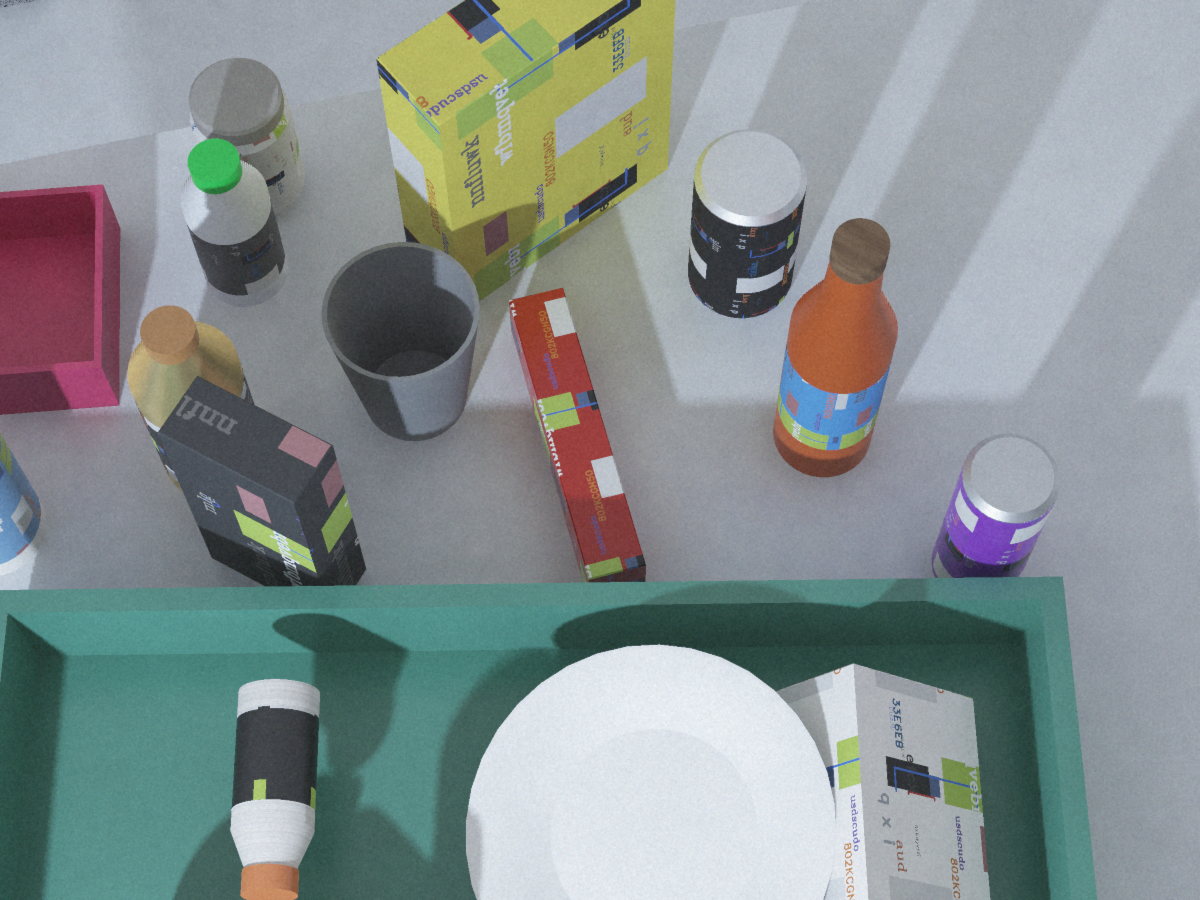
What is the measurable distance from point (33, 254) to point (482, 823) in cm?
49.0

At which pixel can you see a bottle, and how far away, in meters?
[274,784], 1.166 meters

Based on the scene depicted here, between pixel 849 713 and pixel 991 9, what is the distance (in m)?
0.56

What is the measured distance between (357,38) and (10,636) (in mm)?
1350

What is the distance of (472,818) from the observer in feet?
3.89

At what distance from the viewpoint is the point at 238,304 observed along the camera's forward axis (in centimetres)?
138.9

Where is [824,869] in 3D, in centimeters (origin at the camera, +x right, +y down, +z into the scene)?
(11.6, 21.7, 114.5)

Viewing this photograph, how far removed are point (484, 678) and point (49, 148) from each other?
4.320ft

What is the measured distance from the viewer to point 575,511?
1.29m

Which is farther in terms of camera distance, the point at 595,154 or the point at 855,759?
the point at 595,154

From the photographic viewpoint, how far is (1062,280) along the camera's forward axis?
1.40 meters

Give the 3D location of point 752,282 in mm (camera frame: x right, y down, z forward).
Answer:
(92, -101, 1340)

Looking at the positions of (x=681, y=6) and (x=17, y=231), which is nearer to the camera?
(x=17, y=231)

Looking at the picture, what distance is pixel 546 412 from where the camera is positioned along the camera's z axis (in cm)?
131.4

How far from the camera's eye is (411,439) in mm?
1349

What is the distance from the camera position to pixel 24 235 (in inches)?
55.33

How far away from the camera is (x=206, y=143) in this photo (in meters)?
1.29

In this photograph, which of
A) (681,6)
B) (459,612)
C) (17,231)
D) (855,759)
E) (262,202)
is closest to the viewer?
(855,759)
